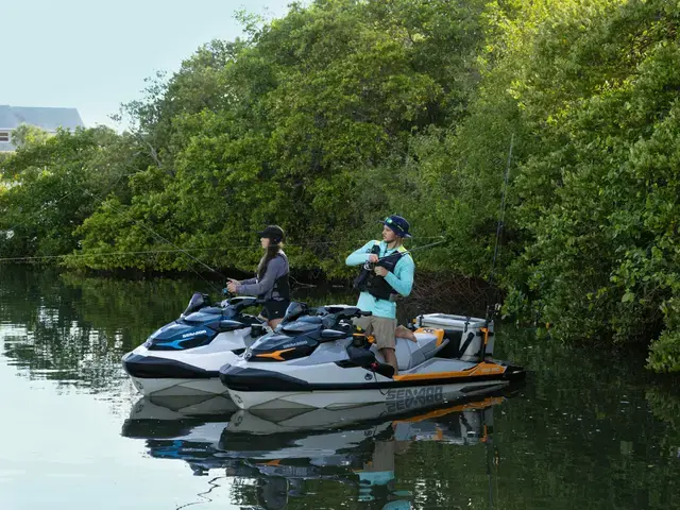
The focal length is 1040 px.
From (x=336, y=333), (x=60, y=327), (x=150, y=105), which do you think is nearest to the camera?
(x=336, y=333)

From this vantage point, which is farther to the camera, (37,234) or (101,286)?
(37,234)

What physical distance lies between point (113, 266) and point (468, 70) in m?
17.4

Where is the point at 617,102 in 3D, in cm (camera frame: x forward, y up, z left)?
(1670, 244, -445)

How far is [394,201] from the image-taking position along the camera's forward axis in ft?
94.6

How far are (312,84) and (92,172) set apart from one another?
16157mm

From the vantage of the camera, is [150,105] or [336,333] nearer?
[336,333]

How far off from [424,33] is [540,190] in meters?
17.1

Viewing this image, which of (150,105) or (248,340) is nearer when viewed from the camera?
(248,340)

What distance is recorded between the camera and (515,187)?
21.3m

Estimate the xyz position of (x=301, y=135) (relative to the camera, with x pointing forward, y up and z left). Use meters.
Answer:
(35.12, 4.03, 1.31)

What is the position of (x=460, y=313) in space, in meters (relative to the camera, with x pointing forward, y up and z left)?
(23.61, -1.34, -2.73)

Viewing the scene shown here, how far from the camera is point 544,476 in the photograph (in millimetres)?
8961

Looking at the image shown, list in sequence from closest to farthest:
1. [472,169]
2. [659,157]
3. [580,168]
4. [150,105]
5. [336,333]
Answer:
[336,333]
[659,157]
[580,168]
[472,169]
[150,105]

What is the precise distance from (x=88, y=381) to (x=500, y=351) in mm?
6863

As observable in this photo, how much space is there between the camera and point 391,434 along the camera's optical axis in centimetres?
1071

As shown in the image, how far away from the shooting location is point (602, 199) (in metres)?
15.5

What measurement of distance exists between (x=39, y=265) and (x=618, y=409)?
39463mm

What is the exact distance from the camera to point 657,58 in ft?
50.6

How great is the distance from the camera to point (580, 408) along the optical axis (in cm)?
1209

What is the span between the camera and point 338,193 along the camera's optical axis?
1366 inches

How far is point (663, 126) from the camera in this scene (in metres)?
14.2

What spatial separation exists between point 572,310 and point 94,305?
13.5 meters
